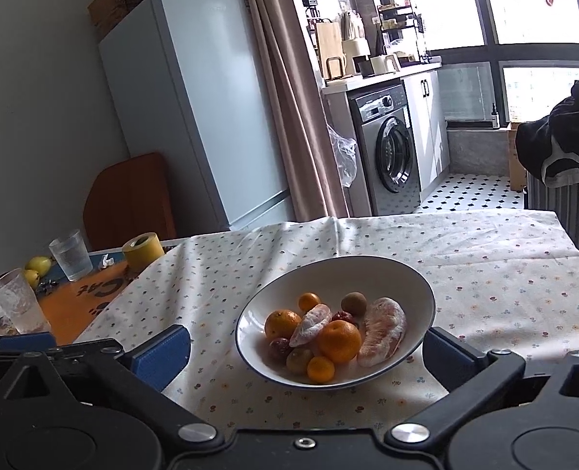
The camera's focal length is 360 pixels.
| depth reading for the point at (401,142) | 204 cm |
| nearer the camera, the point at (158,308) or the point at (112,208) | the point at (158,308) |
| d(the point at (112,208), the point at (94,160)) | 25 cm |
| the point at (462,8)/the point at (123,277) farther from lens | the point at (462,8) |
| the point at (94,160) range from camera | 135 cm |
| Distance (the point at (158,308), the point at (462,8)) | 291 cm |
